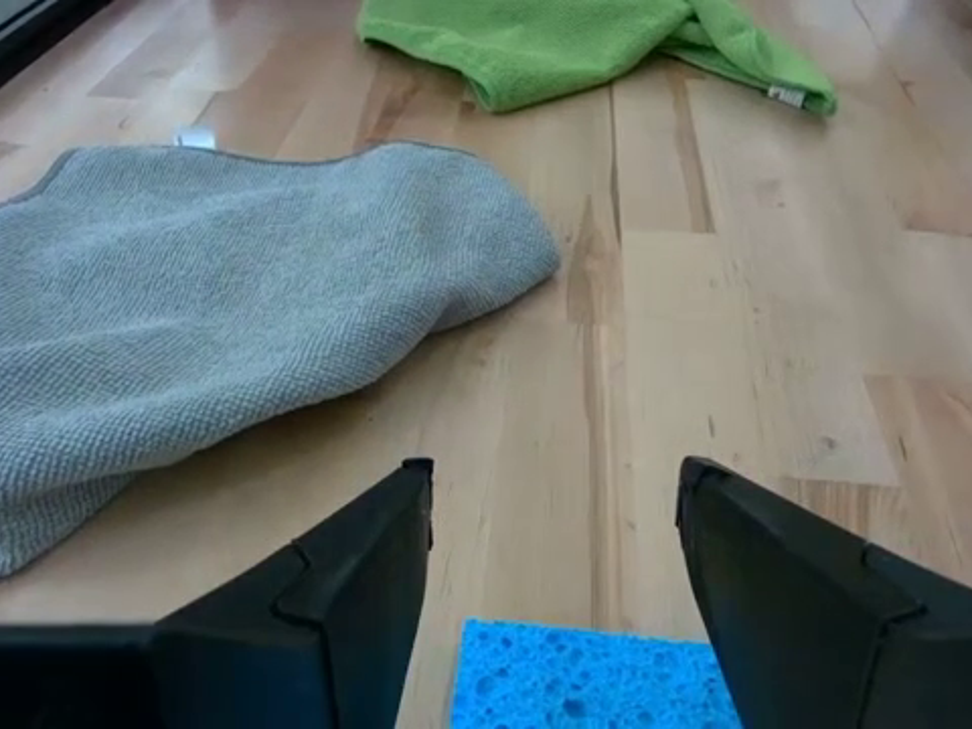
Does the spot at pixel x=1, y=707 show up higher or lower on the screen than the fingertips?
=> In the image, the spot at pixel x=1, y=707 appears lower than the fingertips.
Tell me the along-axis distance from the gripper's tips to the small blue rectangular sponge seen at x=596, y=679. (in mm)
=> Looks like 28 mm.
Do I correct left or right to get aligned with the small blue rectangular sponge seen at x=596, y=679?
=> I'm going with right.
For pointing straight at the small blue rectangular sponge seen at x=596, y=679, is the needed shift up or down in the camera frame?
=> Move the hand down.
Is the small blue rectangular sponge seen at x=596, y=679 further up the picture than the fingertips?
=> No.
